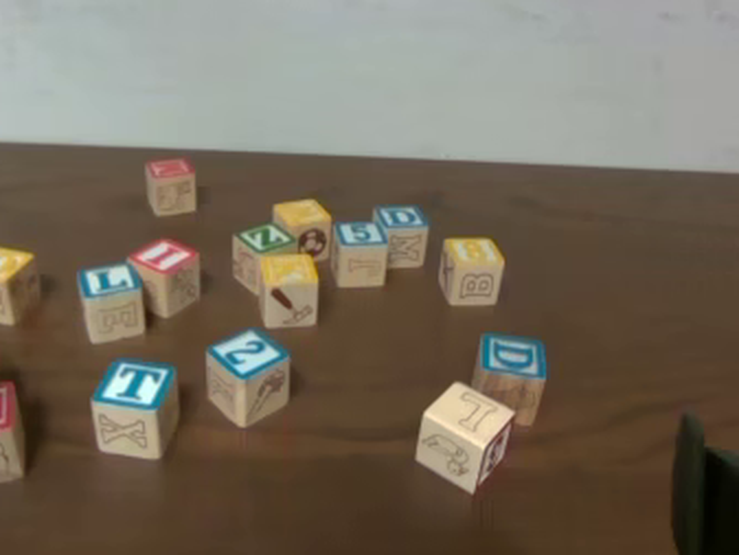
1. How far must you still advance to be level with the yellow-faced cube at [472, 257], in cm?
Estimated 31.6 cm.
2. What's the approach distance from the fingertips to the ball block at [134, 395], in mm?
Roughly 184 mm ahead of the tips.
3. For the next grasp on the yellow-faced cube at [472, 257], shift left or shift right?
Right, judging by the image.
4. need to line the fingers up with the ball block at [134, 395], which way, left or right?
My answer: left.
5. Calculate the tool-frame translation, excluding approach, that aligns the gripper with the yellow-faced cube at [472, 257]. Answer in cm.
Go 9.4 cm right and 10.2 cm down.
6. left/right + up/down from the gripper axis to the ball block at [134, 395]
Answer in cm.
It's 7.8 cm left and 10.9 cm down in the gripper's frame.
